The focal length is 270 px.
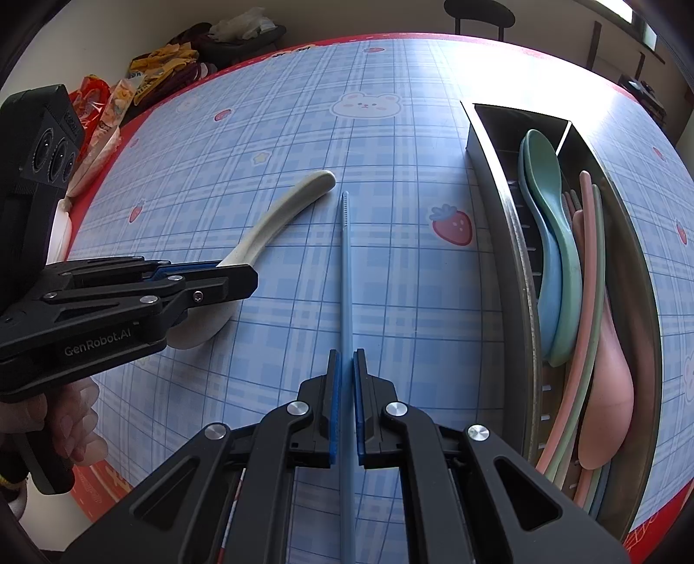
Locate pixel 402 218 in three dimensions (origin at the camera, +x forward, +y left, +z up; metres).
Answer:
(0.153, -0.034, 0.042)

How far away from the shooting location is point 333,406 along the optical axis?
0.084m

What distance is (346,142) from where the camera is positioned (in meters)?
0.188

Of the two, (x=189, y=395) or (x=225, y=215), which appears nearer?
(x=189, y=395)

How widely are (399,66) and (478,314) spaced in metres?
0.291

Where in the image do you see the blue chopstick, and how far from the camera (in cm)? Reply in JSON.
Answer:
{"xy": [345, 278], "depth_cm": 14.5}

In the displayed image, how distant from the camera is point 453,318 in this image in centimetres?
12.8

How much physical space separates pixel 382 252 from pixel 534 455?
126 millimetres

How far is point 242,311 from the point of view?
0.154 m

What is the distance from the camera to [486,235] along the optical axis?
13.9 centimetres

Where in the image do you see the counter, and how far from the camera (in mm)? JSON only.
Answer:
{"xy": [391, 174], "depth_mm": 167}

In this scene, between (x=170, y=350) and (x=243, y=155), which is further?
(x=243, y=155)

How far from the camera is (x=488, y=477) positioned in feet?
0.154

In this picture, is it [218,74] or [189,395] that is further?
[218,74]

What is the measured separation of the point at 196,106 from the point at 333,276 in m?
0.400

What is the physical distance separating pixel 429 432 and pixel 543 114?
0.207 metres

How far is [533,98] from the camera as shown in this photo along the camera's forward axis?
0.579ft

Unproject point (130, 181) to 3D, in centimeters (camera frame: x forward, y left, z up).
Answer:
(26.9, 31.2, 15.6)

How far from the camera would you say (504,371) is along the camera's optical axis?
0.112m
